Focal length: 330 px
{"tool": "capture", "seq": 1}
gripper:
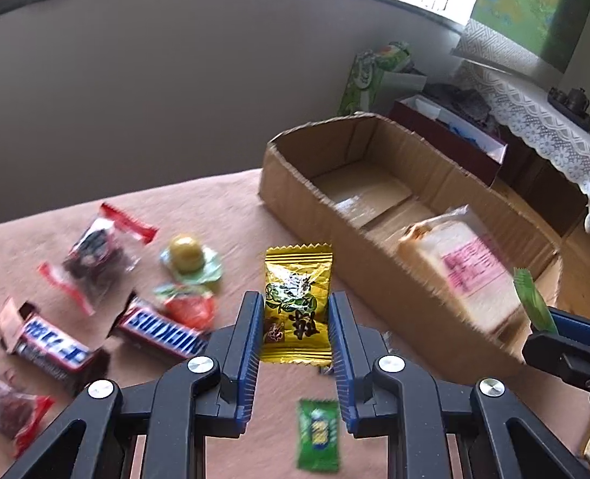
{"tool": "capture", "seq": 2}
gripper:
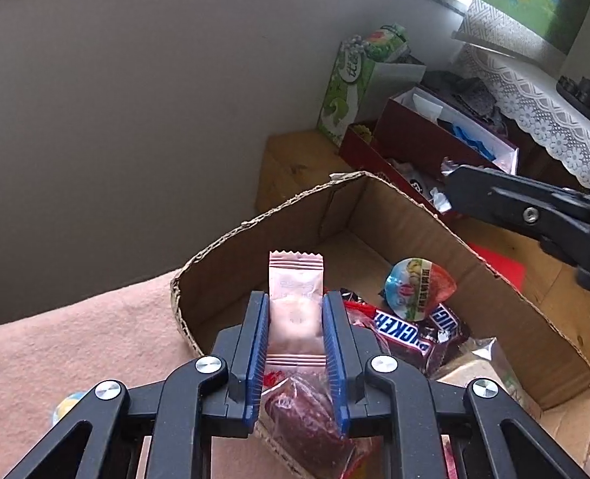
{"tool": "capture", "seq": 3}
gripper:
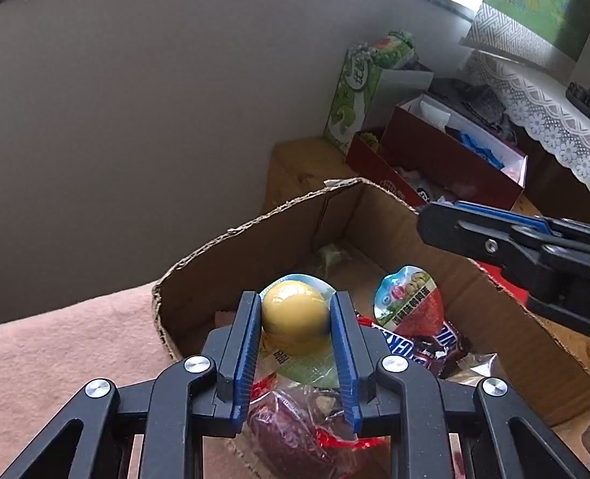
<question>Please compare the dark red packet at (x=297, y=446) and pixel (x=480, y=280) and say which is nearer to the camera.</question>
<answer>dark red packet at (x=297, y=446)</answer>
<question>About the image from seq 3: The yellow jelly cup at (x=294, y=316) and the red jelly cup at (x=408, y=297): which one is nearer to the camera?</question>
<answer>yellow jelly cup</answer>
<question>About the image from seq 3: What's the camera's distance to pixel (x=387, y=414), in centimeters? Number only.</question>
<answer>6.9</answer>
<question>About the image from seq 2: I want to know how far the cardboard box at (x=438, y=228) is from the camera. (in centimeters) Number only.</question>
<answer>21.7</answer>
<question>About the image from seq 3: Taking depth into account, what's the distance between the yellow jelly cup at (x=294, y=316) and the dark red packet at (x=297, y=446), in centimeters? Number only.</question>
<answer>6.2</answer>
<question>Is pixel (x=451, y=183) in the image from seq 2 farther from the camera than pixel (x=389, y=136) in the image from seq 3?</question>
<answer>No</answer>
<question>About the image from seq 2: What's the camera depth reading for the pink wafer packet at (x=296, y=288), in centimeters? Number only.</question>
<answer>13.2</answer>
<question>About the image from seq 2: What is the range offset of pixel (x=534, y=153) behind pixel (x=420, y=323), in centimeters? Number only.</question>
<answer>81.1</answer>
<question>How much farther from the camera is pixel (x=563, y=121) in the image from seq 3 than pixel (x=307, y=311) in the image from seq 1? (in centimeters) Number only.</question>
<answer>56.2</answer>
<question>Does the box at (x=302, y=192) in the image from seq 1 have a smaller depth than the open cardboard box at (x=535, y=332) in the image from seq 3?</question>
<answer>No</answer>
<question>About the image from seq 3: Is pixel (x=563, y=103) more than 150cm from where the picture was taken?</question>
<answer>No</answer>
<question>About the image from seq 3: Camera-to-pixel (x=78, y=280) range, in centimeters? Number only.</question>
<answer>73.3</answer>
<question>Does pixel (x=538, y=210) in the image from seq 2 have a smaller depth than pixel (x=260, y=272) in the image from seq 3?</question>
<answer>Yes</answer>
